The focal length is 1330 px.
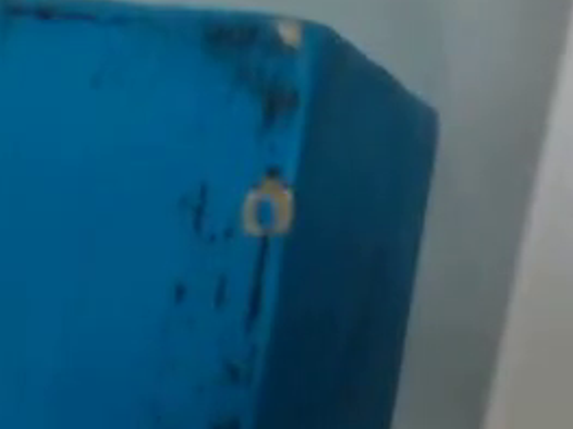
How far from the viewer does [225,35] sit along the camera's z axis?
113 millimetres

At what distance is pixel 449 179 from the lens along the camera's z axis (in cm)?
16.3

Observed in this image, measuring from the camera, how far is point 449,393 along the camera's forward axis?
160 mm

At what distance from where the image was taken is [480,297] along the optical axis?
16.0 cm

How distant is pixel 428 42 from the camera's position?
0.170 meters

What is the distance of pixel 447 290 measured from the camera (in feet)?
0.530
